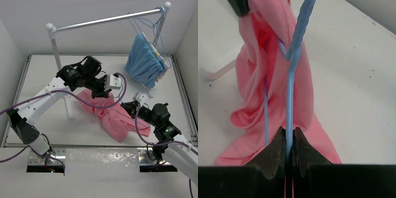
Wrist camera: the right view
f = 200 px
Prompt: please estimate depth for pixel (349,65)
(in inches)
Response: 20.4 inches

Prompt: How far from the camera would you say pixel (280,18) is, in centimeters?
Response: 13.9 centimeters

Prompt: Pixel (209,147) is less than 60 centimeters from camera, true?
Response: yes

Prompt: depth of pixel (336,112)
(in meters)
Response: 0.427 meters

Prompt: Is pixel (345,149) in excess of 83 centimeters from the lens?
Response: no

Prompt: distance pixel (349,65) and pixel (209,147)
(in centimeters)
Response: 36.9 centimeters

